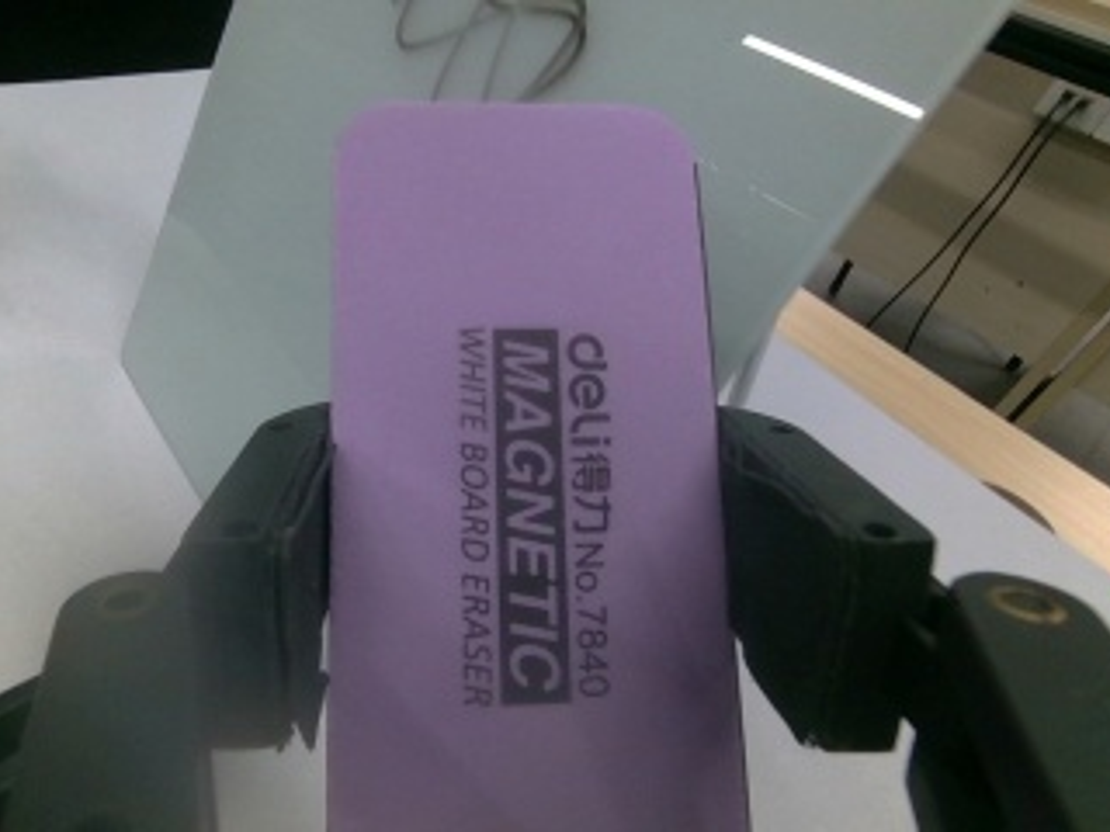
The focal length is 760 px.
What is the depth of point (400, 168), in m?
0.097
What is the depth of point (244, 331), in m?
0.251
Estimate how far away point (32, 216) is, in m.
0.380
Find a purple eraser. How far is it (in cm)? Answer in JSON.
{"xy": [532, 708], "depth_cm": 8.8}
